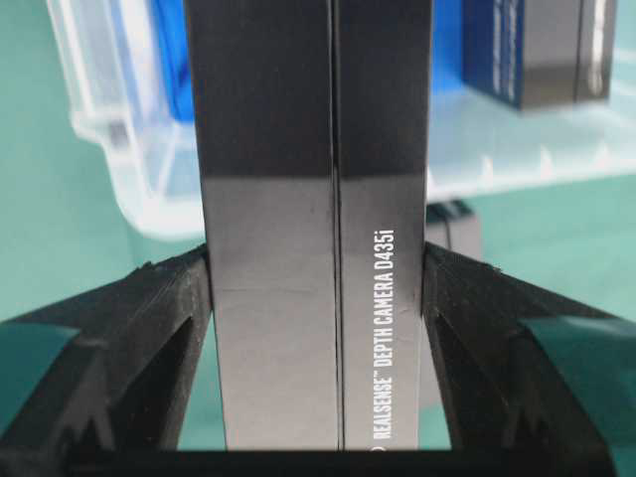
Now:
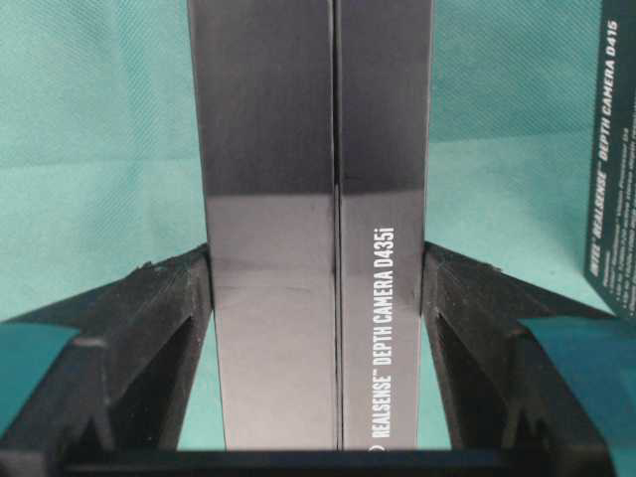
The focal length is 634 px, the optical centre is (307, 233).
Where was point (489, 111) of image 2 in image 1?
hidden
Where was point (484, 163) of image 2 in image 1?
hidden
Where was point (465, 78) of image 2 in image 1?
hidden
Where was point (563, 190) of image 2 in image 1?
hidden
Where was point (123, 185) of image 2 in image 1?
hidden
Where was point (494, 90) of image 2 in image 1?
hidden
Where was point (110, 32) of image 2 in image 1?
[127, 259]
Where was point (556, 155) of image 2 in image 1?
hidden
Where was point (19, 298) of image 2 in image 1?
hidden
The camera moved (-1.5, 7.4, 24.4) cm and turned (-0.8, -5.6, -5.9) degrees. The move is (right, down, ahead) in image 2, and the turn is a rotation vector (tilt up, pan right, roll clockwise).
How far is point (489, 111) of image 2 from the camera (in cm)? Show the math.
Match in image 1: hidden, so can't triangulate
Depth by eye ≈ 24.8 cm
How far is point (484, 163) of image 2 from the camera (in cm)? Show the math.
Match in image 1: hidden, so can't triangulate
Depth by eye ≈ 25.7 cm
